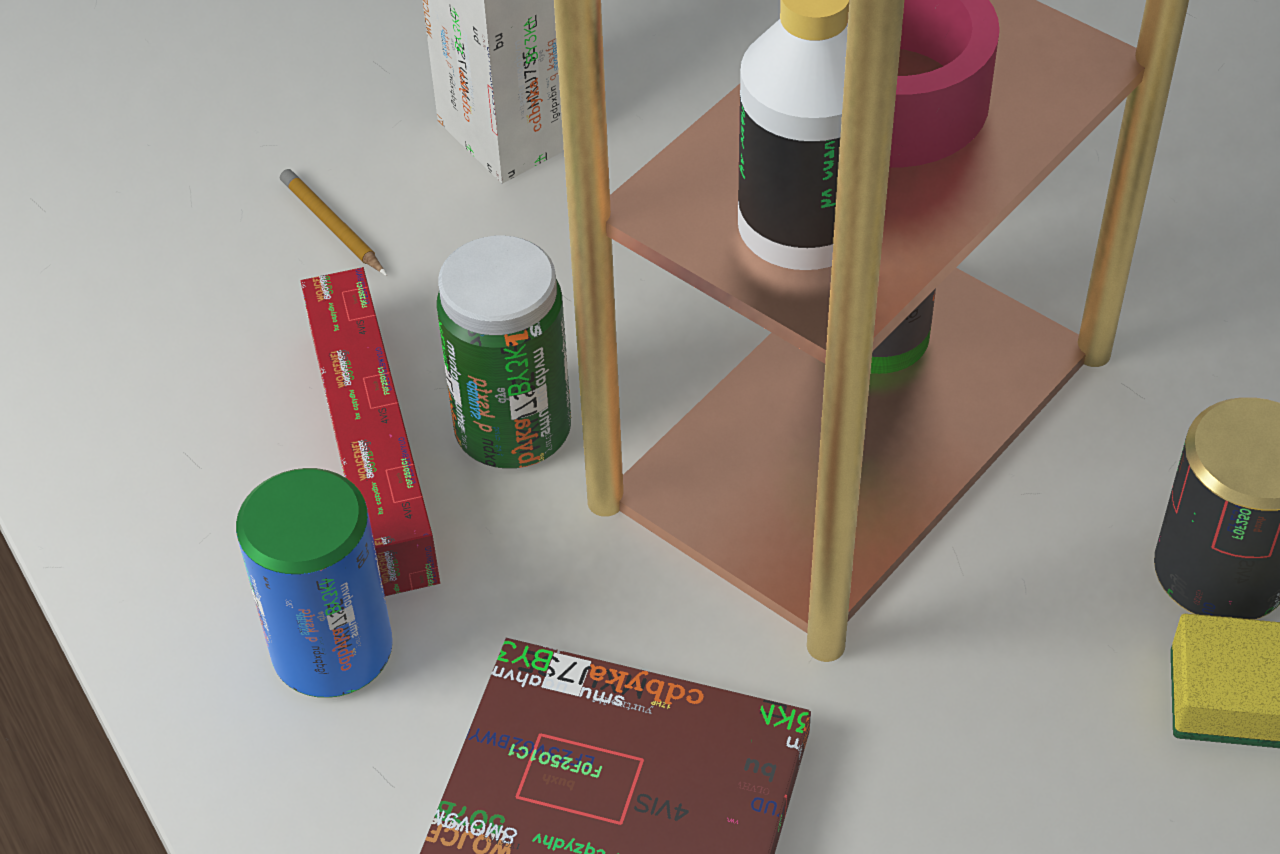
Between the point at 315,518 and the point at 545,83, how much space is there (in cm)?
40.0

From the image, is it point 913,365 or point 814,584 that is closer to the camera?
point 814,584

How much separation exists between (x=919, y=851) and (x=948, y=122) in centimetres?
36.5

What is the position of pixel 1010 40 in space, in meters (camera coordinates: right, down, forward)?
(0.193, -0.202, 1.137)

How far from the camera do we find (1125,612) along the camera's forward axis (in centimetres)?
118.9

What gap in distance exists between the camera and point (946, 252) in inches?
41.02

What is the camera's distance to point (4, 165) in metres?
1.431

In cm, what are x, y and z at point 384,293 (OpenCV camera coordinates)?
(-15.8, -8.3, 135.1)

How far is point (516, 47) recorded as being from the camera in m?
1.336

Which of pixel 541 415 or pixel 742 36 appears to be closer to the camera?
pixel 541 415

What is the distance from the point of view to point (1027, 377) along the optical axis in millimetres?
1284

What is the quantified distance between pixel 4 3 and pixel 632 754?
769 millimetres

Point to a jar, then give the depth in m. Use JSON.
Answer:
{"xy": [504, 351], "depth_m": 1.175}

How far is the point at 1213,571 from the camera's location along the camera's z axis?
114.8 centimetres

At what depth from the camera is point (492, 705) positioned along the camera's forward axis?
3.723ft

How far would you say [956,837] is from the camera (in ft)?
3.623

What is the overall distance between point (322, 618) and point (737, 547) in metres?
0.241

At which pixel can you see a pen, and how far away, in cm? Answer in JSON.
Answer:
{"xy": [331, 220], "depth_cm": 137.9}

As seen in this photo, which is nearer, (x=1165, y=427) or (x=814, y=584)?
(x=814, y=584)
